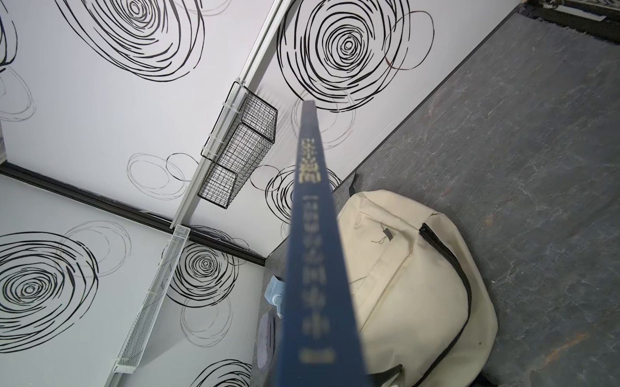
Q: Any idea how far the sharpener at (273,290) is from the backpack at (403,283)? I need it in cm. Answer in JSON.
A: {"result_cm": 52}
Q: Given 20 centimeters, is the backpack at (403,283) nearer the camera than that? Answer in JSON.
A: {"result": false}
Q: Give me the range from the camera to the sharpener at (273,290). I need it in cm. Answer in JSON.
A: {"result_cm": 82}
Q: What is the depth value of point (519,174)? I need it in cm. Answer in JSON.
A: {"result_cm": 38}
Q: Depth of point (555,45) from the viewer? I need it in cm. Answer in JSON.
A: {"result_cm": 42}
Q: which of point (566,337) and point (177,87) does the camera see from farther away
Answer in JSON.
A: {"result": "point (177,87)"}
